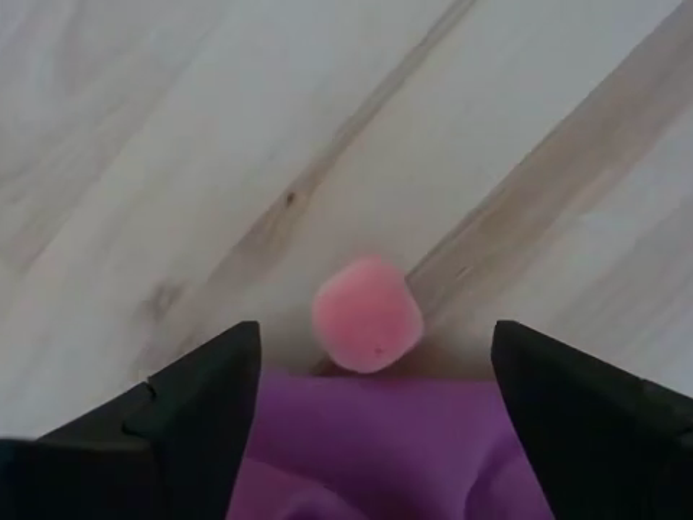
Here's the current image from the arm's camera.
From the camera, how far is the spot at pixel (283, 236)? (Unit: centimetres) 15.1 centimetres
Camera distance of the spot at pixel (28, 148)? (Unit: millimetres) 145 millimetres
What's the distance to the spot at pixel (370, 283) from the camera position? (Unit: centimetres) 14.2 centimetres
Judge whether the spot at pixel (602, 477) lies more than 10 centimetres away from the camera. no
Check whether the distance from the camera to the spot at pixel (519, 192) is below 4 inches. no
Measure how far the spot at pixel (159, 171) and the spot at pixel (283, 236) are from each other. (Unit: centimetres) 4.4 centimetres
